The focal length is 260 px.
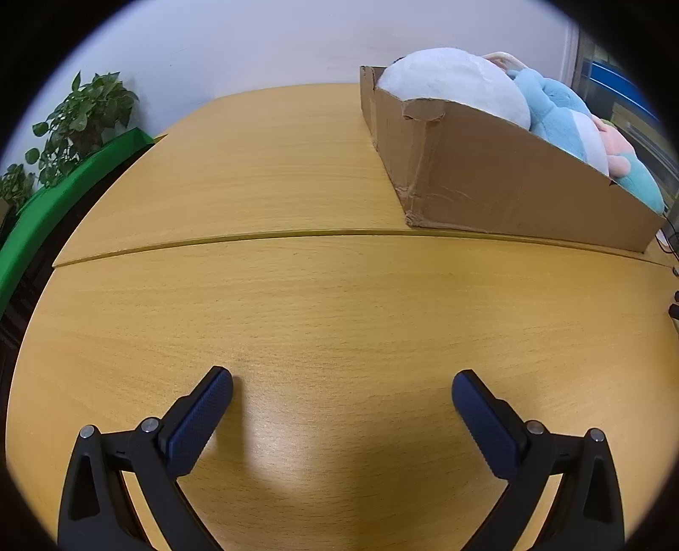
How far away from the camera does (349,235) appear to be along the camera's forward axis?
0.649 ft

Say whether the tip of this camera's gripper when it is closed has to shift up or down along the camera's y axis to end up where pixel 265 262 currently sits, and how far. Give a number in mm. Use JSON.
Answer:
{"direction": "up", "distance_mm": 56}

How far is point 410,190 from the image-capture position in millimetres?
175

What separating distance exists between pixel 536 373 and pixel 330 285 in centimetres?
15.1

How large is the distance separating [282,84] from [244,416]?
3.161 feet

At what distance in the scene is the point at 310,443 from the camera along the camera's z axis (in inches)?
4.44

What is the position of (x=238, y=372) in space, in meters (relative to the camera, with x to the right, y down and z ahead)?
(-0.057, 0.045, 0.133)

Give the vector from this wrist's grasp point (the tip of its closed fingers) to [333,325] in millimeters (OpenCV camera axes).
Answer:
(-4, -15, 22)

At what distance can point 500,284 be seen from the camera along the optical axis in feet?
0.56

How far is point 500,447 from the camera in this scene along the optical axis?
63mm

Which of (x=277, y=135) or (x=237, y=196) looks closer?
(x=237, y=196)

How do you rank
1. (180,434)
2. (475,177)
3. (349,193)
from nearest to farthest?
(180,434) → (475,177) → (349,193)

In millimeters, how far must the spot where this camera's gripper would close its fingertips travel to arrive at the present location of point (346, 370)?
10

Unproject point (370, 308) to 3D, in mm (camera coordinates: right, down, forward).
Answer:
(18, 10, 160)

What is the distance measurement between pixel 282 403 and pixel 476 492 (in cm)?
11.4

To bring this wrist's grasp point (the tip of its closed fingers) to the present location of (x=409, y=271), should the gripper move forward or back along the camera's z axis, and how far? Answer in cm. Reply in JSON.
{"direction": "forward", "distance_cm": 4.6}

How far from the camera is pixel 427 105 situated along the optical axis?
12.3 centimetres

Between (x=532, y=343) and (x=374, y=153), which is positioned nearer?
(x=532, y=343)

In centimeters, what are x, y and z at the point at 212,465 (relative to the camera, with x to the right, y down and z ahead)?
(-6.5, 8.8, 10.0)

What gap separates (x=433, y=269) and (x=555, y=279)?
0.415 ft

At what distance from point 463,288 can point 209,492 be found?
0.20m

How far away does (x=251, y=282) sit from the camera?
0.17m

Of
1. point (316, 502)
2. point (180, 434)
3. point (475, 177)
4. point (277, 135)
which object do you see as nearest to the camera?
point (180, 434)

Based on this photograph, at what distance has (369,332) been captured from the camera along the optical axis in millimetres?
150

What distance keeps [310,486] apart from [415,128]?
21.3 centimetres

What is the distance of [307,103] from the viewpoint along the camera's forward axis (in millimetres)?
462

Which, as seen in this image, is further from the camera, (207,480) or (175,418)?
(207,480)
